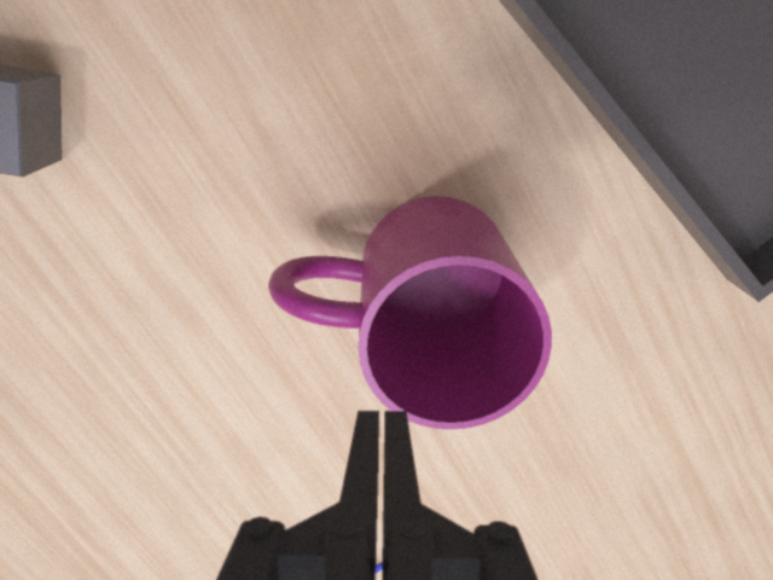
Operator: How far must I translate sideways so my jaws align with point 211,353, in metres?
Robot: Left by 0.09 metres.
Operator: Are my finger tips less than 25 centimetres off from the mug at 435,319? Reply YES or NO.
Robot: YES.
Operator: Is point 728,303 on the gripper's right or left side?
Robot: Right.
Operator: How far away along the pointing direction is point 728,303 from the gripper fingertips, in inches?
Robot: 6 inches.
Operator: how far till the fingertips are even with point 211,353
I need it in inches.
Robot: 6 inches.
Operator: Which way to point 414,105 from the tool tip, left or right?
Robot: Right.
